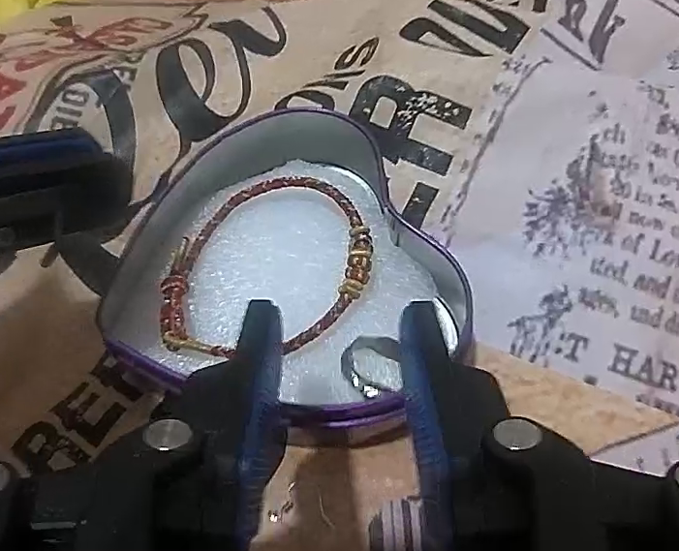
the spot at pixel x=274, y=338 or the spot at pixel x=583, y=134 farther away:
spot at pixel x=583, y=134
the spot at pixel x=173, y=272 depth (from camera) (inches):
6.9
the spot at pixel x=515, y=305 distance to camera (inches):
7.3
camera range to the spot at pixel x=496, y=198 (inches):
7.9
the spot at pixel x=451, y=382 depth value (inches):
3.8
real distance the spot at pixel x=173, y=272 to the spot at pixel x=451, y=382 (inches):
4.2
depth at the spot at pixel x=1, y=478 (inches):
2.8
